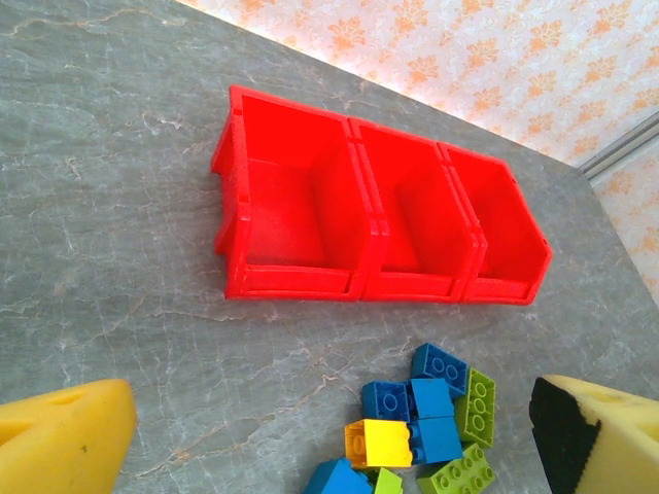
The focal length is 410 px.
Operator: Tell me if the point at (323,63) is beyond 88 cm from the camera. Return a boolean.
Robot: False
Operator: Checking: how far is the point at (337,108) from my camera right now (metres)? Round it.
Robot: 0.55 m.
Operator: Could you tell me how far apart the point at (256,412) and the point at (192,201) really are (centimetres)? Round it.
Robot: 19 cm.
